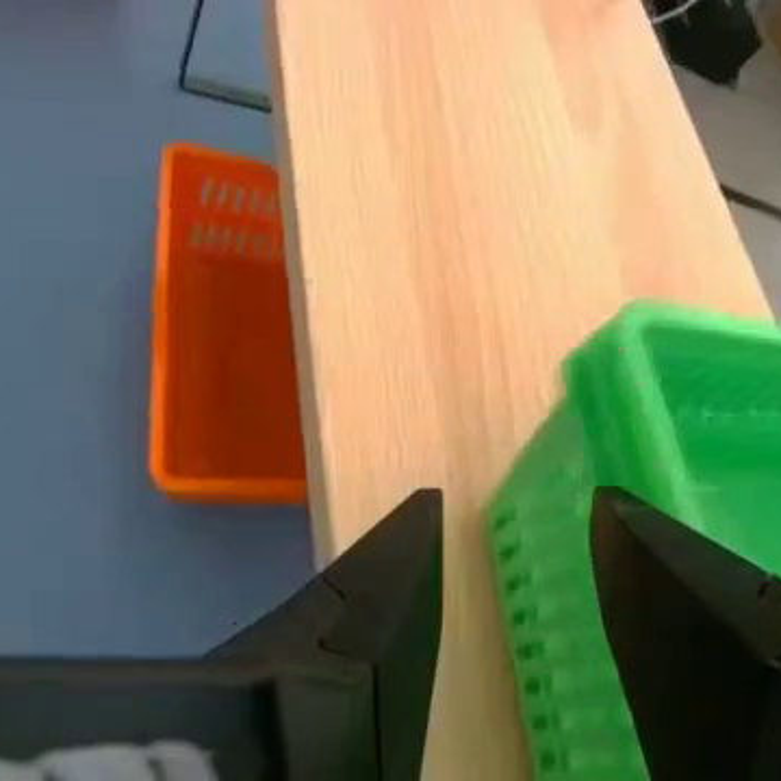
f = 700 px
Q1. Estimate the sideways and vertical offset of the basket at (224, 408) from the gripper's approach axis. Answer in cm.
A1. Left: 11 cm; down: 6 cm.

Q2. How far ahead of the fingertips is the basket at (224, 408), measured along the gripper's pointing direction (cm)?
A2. 20 cm.

